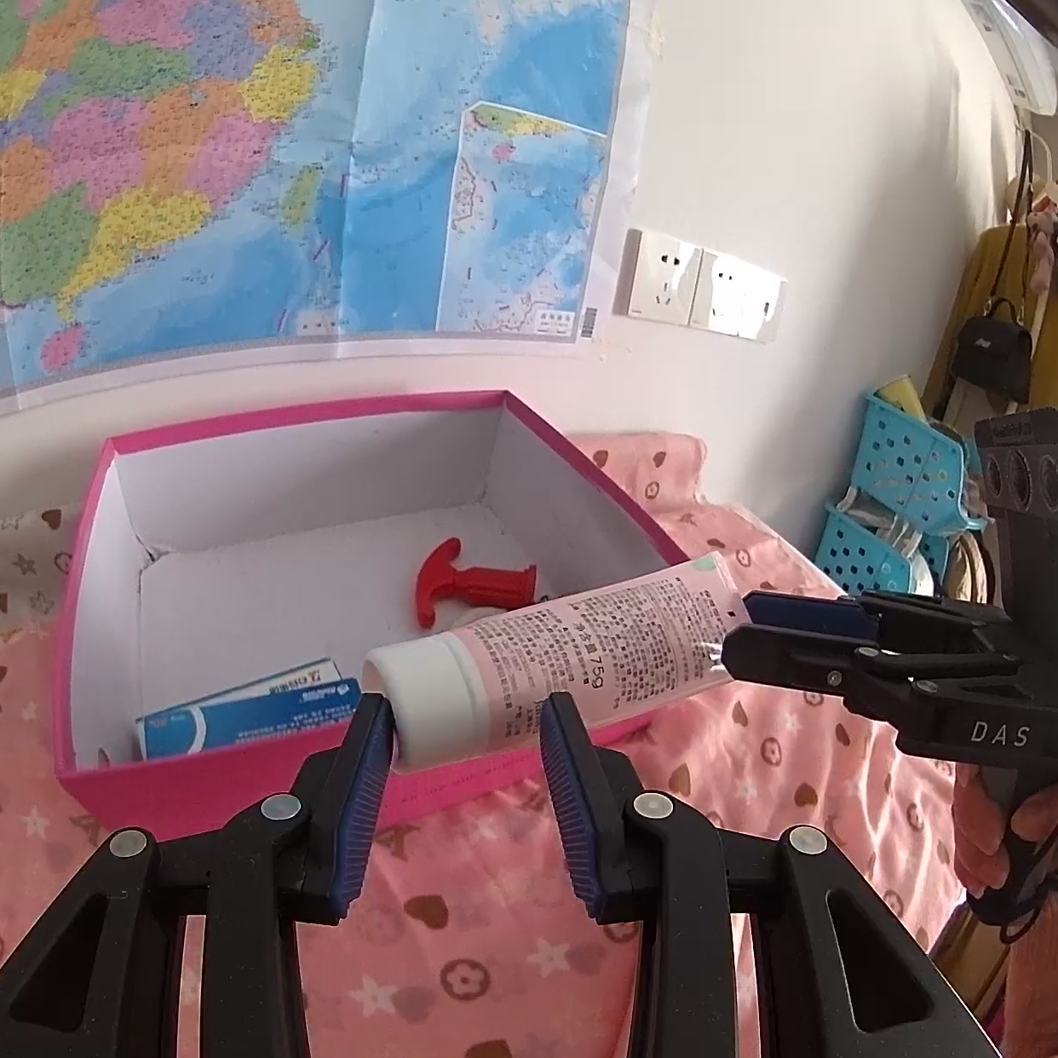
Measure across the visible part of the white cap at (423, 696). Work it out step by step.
Physical size: about 3.0 cm
Edges: (410, 642), (440, 764)
Size in the image = sqrt((440 - 410)^2 + (764 - 642)^2) = 126 px
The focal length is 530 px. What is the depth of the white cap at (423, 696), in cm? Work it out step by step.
Distance from the camera = focal length * physical size / size in the image = 530 * 3.0 / 126 = 12.6 cm
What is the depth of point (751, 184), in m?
0.372
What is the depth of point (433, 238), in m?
0.321
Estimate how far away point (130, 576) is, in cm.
30.2
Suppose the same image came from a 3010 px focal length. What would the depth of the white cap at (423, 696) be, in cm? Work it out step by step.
Distance from the camera = focal length * physical size / size in the image = 3010 * 3.0 / 126 = 71.7 cm
